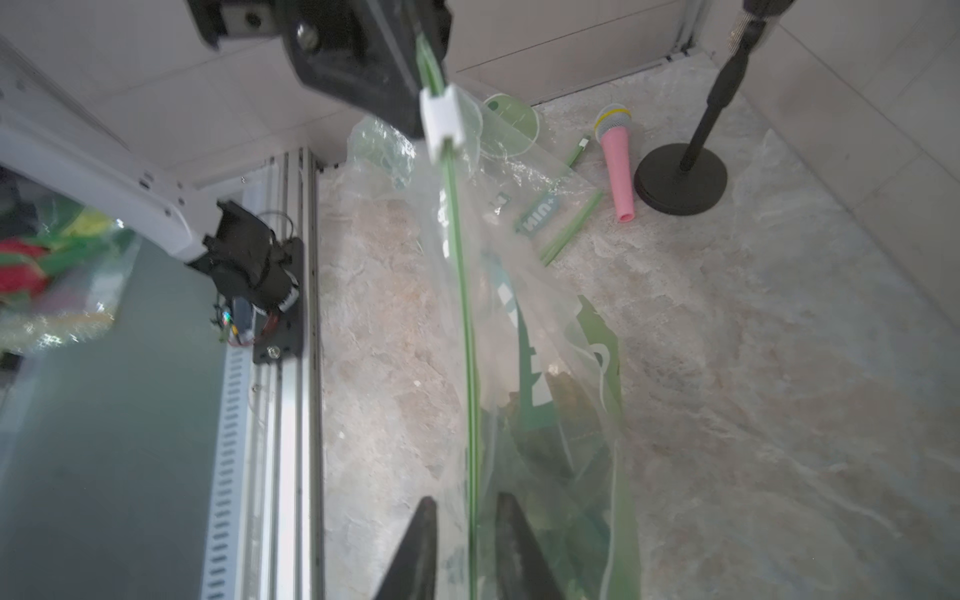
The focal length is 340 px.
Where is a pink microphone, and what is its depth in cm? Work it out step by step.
Location: (615, 115)
Endpoints: (612, 104), (615, 210)
Apparent size = √((615 - 612)² + (210 - 104)²) = 106 px
Real size ≈ 16.4 cm
Distance = focal length · real size / apparent size = 340 · 16.4 / 106 = 52.6 cm
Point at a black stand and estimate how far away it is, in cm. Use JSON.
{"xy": [681, 173], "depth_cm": 47.9}
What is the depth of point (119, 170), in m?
0.316
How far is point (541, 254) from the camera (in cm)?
48.2
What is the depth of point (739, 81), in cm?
35.4
